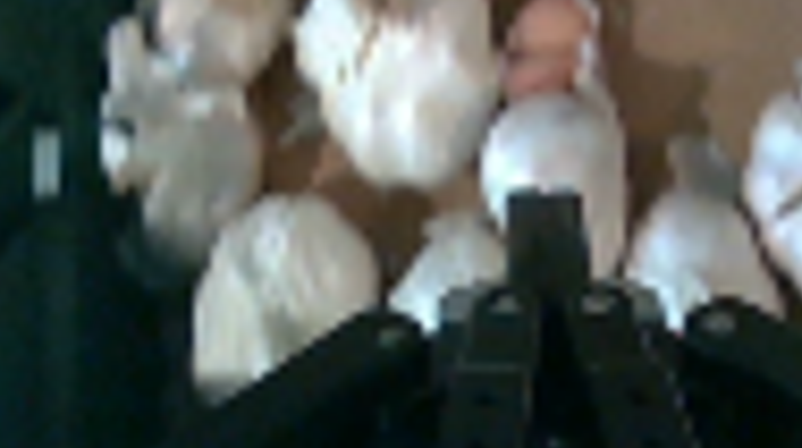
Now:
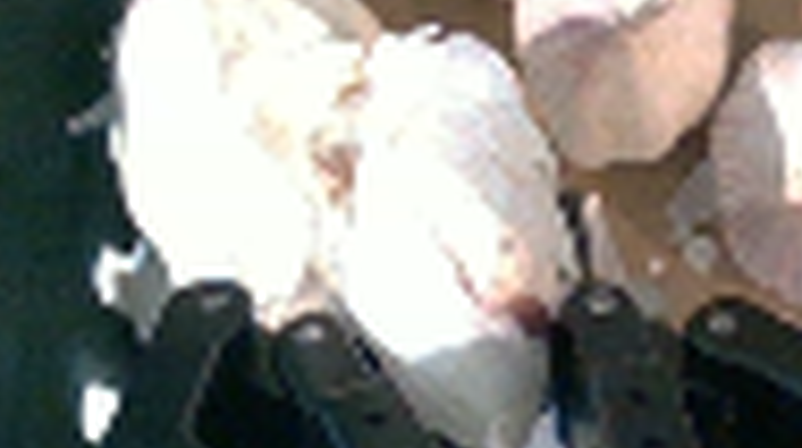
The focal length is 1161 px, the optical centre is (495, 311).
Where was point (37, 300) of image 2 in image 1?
out of view
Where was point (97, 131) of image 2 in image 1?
out of view
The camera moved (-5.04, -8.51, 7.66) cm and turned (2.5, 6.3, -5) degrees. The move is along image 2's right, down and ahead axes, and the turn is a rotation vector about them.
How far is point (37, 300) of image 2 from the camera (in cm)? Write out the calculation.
Same point in image 1: out of view, so can't triangulate
Depth ≈ 21.1 cm
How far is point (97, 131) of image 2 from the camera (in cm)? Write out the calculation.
Same point in image 1: out of view, so can't triangulate
Depth ≈ 22.8 cm
